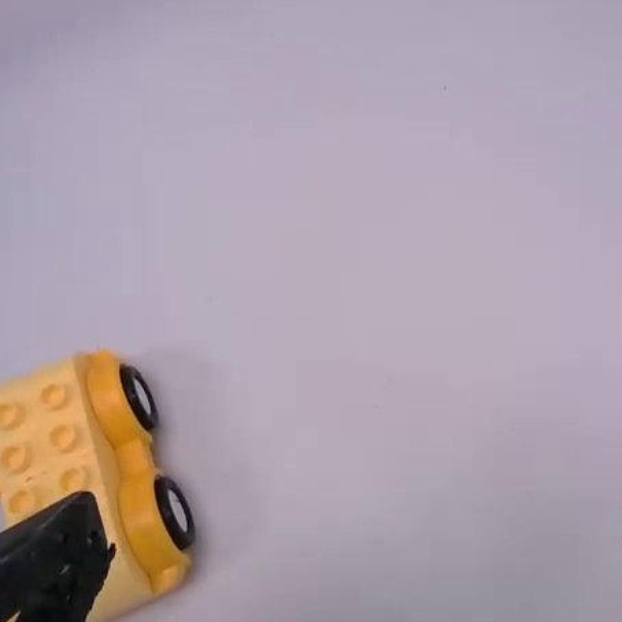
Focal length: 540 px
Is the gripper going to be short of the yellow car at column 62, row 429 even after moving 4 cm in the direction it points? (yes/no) Yes.
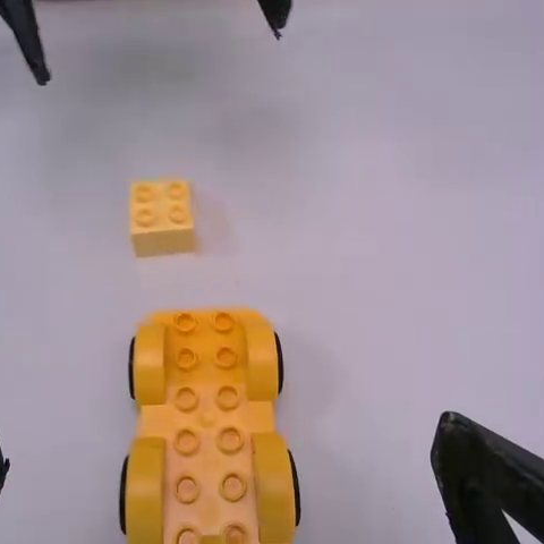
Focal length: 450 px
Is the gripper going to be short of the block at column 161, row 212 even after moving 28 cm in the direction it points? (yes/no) No.
